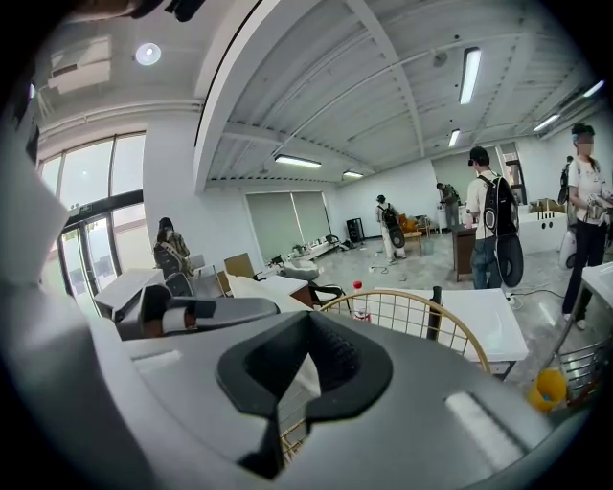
Q: What's the depth of the point at <329, 240> in this frame? [m]
A: about 5.21m
Q: Need to know the nearer one: the point at <387, 152> or the point at <212, 133>.
A: the point at <212, 133>
Q: Is the point at <265, 168> farther from the camera than the point at <398, 123>, or is it the other way around?
A: the point at <265, 168>
Q: Can you tell how far the point at <405, 139> is from the camera? [m]
A: about 2.54m
Q: Has the point at <397, 171> got more than 5.8m of space between it and the camera? Return a boolean.
A: false
Q: Distance from the point at <405, 139> to the point at <397, 171>? [m]
A: about 1.66m
